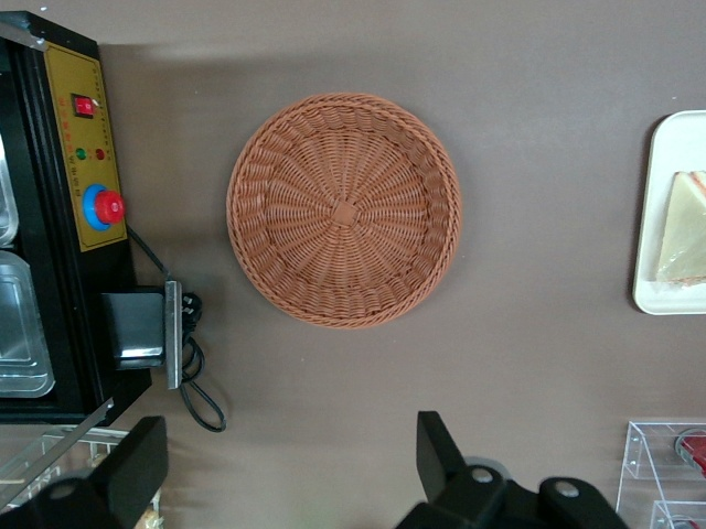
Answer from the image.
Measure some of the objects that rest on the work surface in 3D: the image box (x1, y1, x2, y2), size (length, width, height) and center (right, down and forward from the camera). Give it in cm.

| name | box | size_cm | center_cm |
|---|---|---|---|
| round wicker basket | [227, 94, 461, 328] | [28.5, 28.5, 5.8] | [-1.2, -6.5, 56.3] |

